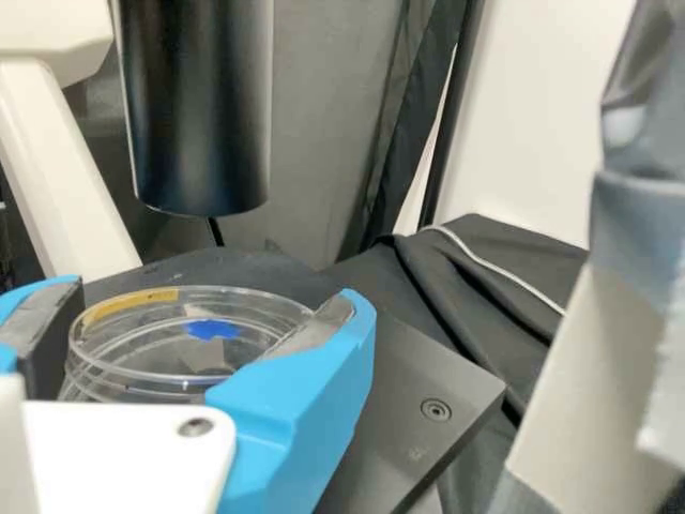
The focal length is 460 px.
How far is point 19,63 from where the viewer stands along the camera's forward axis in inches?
10.66

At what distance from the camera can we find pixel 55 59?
28.9 cm

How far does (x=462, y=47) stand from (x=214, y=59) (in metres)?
0.760

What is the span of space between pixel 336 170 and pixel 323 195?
6.0cm

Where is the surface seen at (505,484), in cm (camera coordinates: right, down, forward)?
(3.0, 4.3, 8.9)

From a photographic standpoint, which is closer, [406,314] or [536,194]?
[406,314]

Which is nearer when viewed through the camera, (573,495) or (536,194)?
(573,495)

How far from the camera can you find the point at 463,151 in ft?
3.082

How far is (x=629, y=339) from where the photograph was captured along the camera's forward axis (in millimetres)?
66

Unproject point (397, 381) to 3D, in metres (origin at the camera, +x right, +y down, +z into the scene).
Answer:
(0.022, 0.054, 0.201)

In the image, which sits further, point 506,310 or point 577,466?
point 506,310

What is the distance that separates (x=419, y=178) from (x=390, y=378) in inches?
34.33

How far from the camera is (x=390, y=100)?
996 mm

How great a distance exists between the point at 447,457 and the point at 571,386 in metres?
0.117

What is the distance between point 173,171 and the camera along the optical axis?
0.142 meters

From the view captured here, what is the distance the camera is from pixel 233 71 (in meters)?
0.132

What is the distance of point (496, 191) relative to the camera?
91.9cm

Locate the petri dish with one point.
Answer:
(162, 347)

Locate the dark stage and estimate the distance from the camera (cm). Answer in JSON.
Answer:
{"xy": [428, 403], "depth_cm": 19.2}
